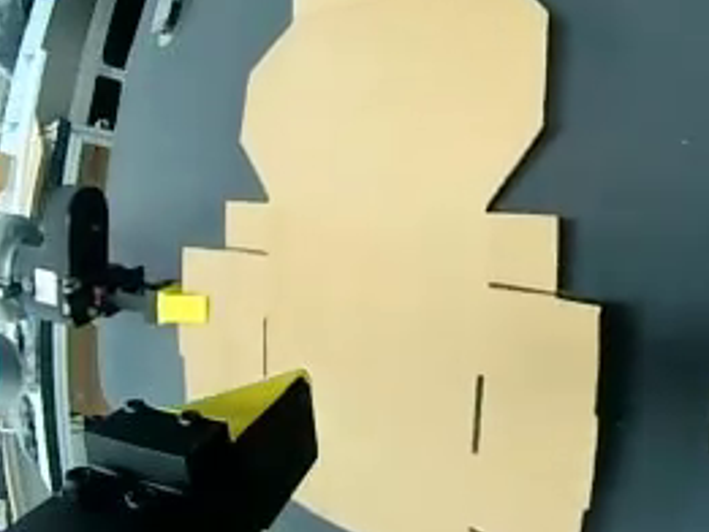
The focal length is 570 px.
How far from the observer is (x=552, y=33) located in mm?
268

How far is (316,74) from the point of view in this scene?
0.418 m

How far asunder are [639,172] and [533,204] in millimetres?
58

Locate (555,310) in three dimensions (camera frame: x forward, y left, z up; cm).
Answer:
(26.0, -9.4, -2.3)

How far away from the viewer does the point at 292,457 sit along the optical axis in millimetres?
113

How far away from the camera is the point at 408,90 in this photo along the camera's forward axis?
0.342 m

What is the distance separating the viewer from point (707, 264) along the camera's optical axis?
207 millimetres

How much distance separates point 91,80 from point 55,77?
7.45 inches

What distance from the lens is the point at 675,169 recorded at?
0.219 meters

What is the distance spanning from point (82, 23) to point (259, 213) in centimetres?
185.2

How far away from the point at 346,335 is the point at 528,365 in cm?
13.5

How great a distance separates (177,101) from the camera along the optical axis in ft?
2.045

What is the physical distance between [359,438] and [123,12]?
2.172 m

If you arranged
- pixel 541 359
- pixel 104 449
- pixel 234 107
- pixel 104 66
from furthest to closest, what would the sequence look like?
pixel 104 66 > pixel 234 107 > pixel 541 359 > pixel 104 449

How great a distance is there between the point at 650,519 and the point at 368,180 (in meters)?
0.257

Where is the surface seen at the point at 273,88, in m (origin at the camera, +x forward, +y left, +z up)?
(0.462, 0.072, 0.144)

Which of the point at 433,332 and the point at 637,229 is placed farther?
the point at 433,332

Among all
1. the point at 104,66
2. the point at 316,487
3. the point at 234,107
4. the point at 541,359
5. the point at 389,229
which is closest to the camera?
the point at 541,359

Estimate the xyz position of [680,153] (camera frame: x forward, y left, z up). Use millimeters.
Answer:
(217, -141, 47)

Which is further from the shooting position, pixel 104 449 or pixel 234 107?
pixel 234 107

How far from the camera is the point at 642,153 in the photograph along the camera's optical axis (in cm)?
23.1

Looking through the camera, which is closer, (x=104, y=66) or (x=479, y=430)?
(x=479, y=430)

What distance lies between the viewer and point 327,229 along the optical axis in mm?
392
